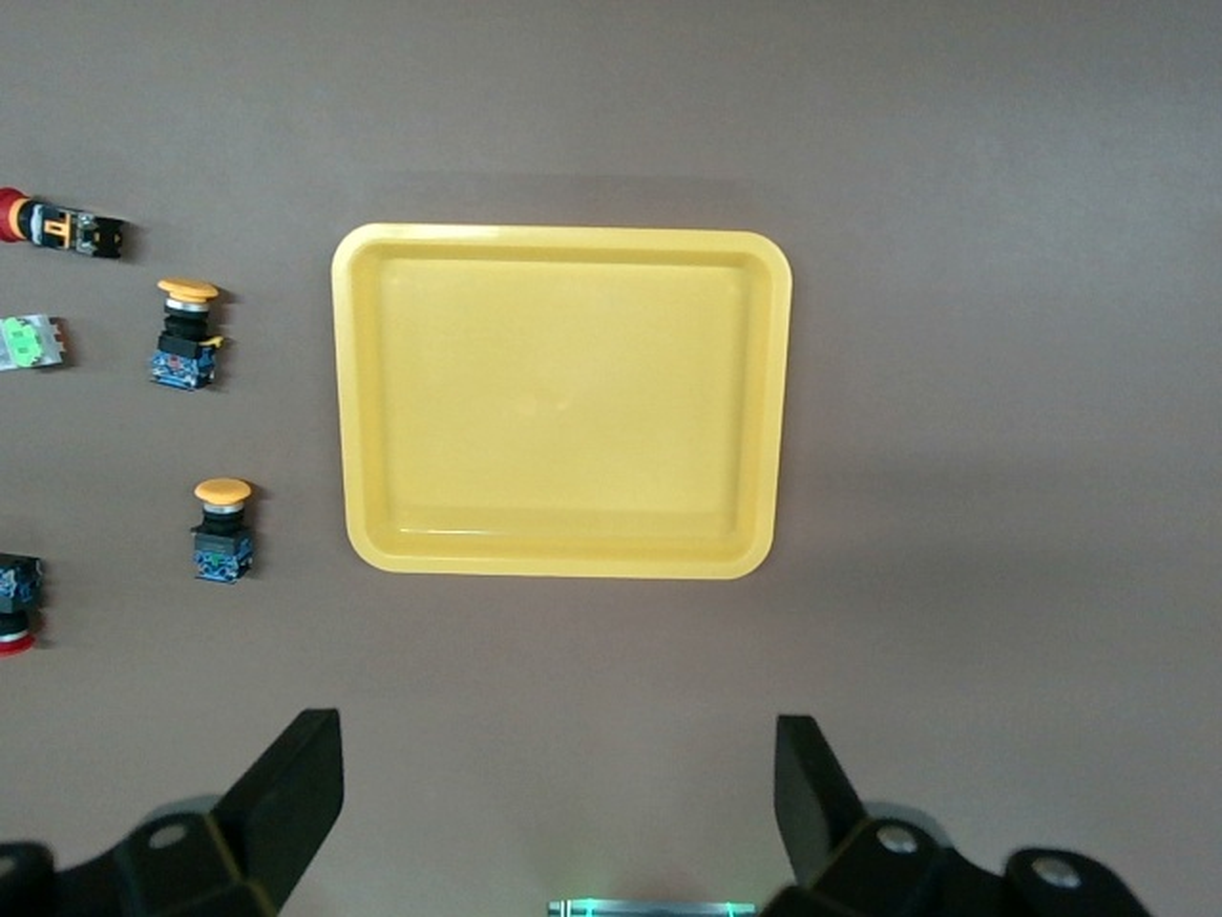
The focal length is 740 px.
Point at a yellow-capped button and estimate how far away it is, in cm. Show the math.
Pixel: (218, 491)
Edges: (195, 491), (251, 491)
Size in pixels = 251 - 195 = 56 px
Actual size ≈ 4.1 cm
Depth = focal length · actual size / size in pixels = 740 · 4.1 / 56 = 54.2 cm
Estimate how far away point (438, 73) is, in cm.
53.0
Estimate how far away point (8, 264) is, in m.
0.561
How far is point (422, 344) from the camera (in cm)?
57.4
